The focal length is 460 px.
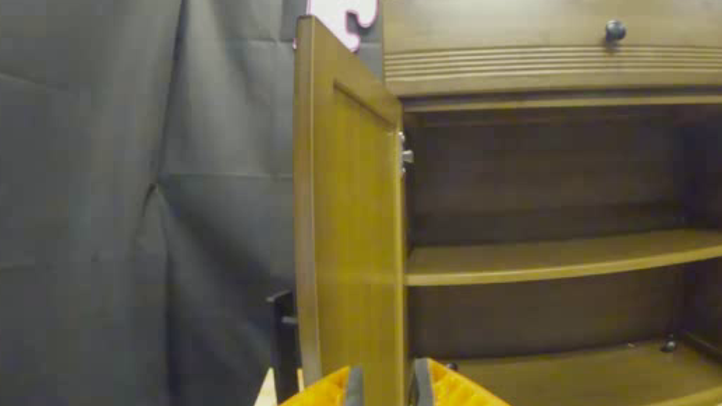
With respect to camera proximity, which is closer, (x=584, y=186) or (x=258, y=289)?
(x=584, y=186)

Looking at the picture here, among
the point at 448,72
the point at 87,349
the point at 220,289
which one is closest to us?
the point at 448,72

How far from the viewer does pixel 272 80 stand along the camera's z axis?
114.2cm

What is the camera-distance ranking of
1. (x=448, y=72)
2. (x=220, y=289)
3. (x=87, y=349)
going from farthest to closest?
(x=220, y=289)
(x=87, y=349)
(x=448, y=72)

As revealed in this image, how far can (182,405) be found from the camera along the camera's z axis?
104.7cm

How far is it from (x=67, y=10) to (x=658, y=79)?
109.8 centimetres

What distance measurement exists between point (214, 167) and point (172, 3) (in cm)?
56.6

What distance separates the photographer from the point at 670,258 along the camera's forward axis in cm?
48.0

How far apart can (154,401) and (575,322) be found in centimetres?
94.3

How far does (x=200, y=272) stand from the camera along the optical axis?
3.656 feet

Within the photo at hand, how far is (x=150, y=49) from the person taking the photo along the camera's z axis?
1.016 metres

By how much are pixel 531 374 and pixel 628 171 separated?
1.525ft

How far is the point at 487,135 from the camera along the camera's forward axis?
0.777 metres

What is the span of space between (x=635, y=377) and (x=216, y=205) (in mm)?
1032

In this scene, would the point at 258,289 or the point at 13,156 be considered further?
the point at 258,289

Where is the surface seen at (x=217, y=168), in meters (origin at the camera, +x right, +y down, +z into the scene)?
(-0.372, -0.093, 1.118)

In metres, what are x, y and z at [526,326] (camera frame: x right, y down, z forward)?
(0.308, 0.275, 0.784)

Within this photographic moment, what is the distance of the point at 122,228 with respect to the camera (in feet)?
2.967

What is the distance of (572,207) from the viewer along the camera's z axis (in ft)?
2.520

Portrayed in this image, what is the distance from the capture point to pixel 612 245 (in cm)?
62.7

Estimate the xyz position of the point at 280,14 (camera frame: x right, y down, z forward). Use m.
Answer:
(-0.235, -0.598, 1.152)

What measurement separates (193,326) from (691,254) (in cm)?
111.6
